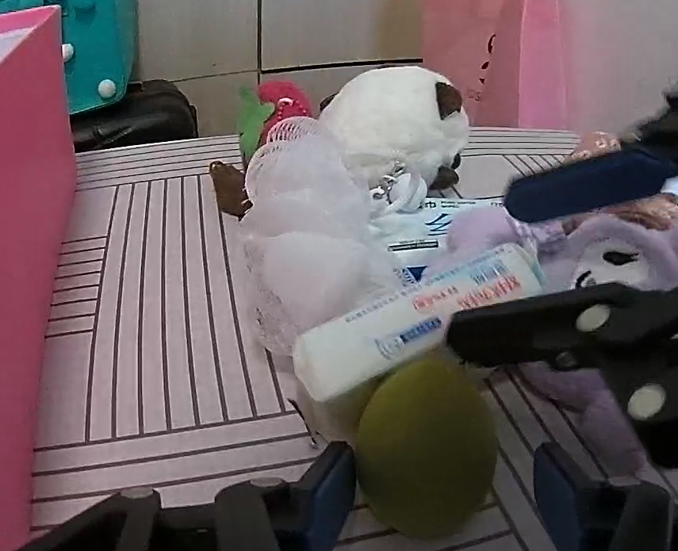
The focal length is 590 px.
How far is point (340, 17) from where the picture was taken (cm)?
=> Around 103 cm
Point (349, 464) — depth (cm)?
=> Around 14 cm
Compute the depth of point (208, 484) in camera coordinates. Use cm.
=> Around 17 cm
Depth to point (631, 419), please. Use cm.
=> Around 9 cm
